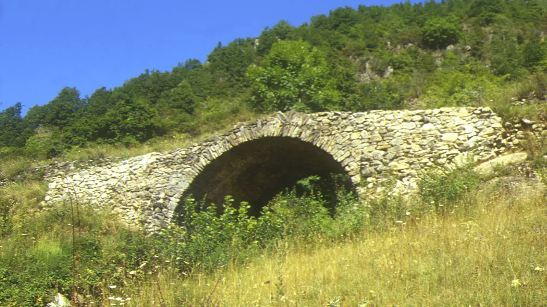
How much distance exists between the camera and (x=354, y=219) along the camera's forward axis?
755 cm

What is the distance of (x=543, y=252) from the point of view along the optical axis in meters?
4.16

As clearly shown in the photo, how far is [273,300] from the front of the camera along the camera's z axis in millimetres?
4355

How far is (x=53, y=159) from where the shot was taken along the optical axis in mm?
15602

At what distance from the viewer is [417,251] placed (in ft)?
16.8

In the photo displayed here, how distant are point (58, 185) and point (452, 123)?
1159 centimetres

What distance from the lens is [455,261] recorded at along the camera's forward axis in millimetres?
4434

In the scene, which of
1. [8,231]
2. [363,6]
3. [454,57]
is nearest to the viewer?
[8,231]

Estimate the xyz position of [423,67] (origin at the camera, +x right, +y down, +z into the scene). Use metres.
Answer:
(11.90, -6.87, 37.03)

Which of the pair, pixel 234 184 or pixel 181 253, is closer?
pixel 181 253

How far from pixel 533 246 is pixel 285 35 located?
49797mm

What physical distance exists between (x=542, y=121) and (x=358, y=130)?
3573 mm

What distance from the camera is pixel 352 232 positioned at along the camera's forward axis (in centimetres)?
704

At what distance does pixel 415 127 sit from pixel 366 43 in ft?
120

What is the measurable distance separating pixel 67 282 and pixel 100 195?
24.7 ft

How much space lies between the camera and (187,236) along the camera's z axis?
24.1ft

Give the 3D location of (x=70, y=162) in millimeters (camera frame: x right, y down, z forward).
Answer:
(-6504, 274, 14906)

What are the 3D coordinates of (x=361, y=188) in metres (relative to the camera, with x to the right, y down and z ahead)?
(1.83, 0.72, 9.66)

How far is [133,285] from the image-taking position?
18.6ft

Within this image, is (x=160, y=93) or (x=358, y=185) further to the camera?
(x=160, y=93)

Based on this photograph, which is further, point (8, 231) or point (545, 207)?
point (8, 231)

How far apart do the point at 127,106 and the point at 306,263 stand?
2633cm

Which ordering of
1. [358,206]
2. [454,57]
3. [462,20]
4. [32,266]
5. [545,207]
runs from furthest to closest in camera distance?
[462,20] → [454,57] → [358,206] → [32,266] → [545,207]
